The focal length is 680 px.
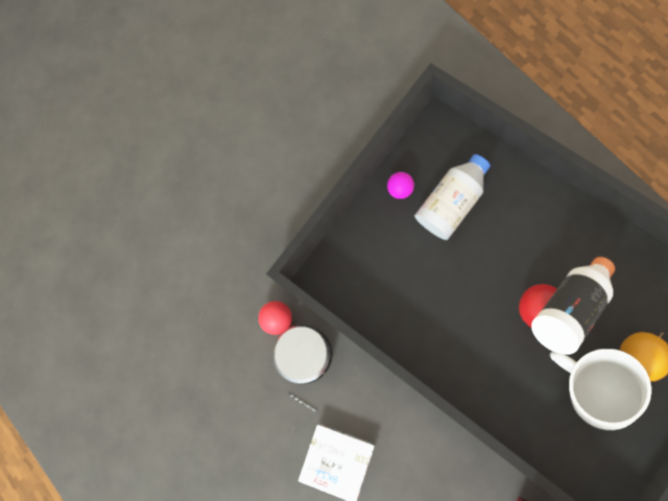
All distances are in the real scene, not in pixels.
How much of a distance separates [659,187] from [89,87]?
1.273 metres

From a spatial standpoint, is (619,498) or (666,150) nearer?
(619,498)

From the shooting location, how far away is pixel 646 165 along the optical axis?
1.614 meters

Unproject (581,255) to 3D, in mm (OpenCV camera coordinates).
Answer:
(363, 7, 989)

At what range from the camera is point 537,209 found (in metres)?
1.014

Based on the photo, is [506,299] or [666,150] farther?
[666,150]

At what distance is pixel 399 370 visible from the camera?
92.3cm

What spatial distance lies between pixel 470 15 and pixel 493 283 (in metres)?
1.023

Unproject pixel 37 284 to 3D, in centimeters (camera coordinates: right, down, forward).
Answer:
(-48.9, 5.6, 111.9)

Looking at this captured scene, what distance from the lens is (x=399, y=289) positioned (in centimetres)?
102.0

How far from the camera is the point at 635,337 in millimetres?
906

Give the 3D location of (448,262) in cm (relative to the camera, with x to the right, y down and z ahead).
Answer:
(17.2, 1.8, 101.7)

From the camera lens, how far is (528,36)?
1732 mm

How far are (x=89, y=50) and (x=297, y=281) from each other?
572 millimetres

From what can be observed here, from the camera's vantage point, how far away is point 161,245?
1099mm

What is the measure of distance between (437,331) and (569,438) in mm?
232

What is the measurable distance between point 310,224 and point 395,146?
200mm

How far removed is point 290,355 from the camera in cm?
99.2

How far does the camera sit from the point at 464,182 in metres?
0.979

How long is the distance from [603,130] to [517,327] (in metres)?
0.872
